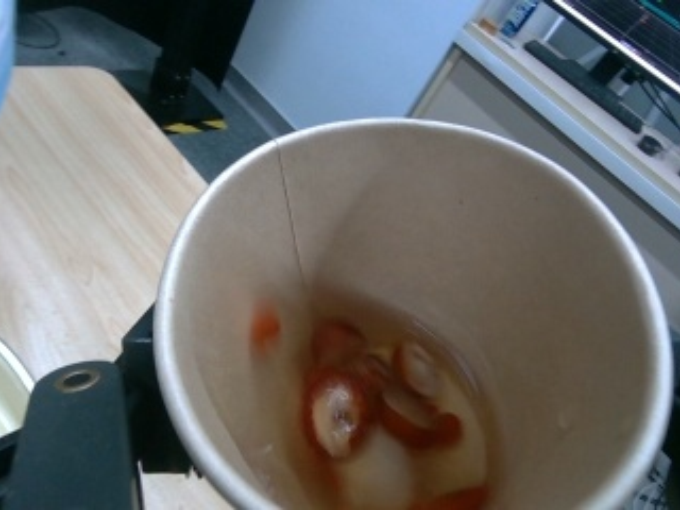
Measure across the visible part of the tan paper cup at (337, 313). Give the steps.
Real size ≈ 7.6 cm
Opposite edges: (156, 313), (661, 313)
Size in pixels = 661 - 156 = 505 px
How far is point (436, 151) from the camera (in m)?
0.100
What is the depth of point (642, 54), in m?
1.402
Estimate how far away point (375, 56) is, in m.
1.466
